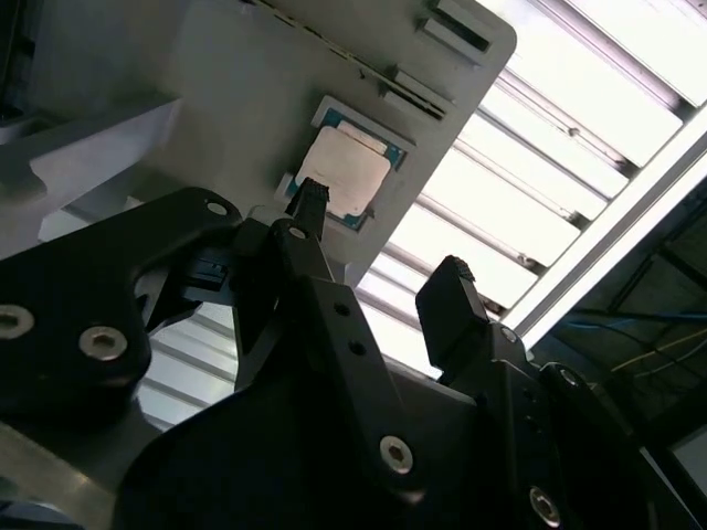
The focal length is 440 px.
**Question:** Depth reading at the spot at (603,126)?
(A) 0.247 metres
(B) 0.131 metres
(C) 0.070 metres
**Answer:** (A)

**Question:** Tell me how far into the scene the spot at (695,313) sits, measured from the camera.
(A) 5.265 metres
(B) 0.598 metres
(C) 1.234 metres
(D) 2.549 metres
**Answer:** (C)

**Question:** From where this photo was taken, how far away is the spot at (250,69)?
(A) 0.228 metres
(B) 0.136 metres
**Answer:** (A)

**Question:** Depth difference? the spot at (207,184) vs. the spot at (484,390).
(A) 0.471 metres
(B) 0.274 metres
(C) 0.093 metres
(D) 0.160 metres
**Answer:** (D)

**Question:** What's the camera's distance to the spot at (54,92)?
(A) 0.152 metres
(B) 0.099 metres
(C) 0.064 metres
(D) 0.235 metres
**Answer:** (D)

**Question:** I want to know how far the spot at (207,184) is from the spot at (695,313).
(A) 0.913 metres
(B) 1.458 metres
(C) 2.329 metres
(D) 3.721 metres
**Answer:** (B)

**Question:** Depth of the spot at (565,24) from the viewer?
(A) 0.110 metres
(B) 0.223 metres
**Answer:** (B)

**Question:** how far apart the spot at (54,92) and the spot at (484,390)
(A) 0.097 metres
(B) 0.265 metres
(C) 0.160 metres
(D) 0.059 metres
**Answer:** (B)

